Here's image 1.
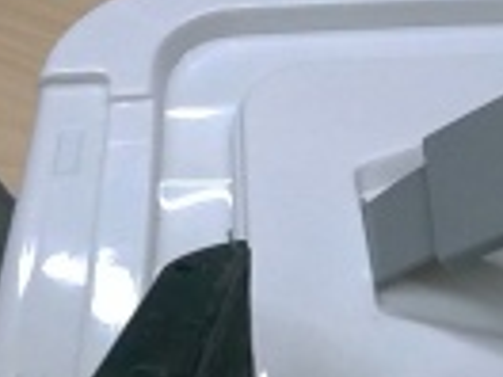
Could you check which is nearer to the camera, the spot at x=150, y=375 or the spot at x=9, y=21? spot at x=150, y=375
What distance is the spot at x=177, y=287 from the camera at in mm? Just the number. 92
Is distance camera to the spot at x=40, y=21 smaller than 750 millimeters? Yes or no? yes
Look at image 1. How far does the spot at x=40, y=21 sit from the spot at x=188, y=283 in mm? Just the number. 362
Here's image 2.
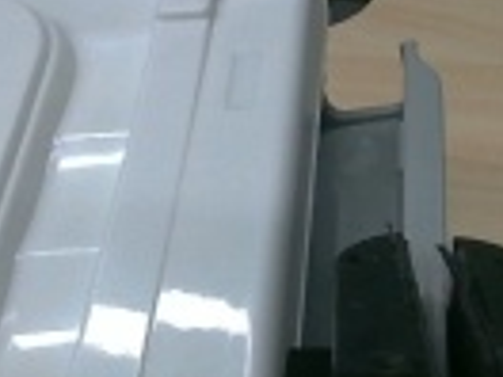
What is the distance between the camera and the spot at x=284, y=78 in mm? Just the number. 144
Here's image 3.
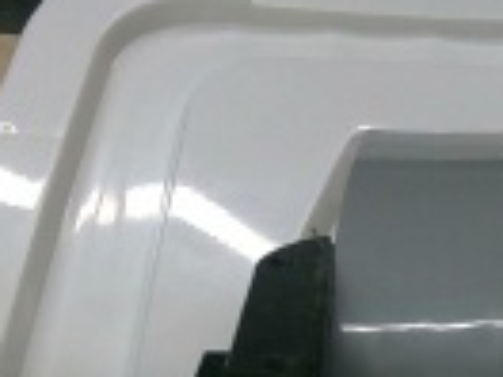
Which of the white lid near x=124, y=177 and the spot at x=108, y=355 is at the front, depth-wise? spot at x=108, y=355
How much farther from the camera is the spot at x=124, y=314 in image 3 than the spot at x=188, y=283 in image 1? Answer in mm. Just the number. 73
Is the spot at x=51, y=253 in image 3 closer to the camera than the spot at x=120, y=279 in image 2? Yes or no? no
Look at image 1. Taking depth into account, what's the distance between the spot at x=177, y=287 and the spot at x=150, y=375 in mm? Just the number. 20
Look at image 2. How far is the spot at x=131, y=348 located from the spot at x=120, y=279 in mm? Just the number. 14
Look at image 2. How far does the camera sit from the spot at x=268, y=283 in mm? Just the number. 107
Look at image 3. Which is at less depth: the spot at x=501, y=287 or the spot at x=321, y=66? spot at x=501, y=287
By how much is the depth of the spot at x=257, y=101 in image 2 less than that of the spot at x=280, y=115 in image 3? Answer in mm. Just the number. 53
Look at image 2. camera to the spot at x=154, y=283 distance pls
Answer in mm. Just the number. 113
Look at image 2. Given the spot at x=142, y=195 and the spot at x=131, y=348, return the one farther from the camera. spot at x=142, y=195
